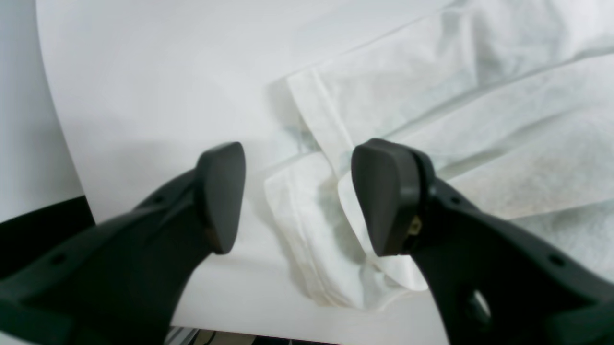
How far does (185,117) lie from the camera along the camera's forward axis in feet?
0.728

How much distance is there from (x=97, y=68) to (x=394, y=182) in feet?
0.987

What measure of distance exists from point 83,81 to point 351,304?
1.059ft

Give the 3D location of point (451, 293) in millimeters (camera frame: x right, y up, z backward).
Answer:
(40, -34, -74)

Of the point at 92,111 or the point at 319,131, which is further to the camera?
the point at 92,111

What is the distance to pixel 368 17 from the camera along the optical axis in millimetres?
155

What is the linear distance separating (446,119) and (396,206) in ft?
0.332

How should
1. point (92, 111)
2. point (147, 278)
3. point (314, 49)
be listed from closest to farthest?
point (147, 278) → point (314, 49) → point (92, 111)

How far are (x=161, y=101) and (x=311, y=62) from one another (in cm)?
14.2

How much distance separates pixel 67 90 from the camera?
0.869ft

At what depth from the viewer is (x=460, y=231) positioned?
0.227 ft

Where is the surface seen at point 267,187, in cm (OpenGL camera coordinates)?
(-3.4, -1.0, -20.1)

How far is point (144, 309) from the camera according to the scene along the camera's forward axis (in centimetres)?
6.6

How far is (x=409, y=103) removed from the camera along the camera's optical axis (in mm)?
158

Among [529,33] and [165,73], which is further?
[165,73]

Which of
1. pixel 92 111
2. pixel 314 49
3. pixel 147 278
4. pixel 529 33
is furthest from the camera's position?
pixel 92 111

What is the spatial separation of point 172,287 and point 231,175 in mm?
45

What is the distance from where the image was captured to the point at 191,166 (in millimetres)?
234

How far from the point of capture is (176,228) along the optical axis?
0.075 meters

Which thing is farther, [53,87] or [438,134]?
[53,87]

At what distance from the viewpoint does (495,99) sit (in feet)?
0.464

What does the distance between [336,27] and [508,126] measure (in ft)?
0.378

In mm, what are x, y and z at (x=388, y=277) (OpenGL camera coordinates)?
(53, -71, -180)
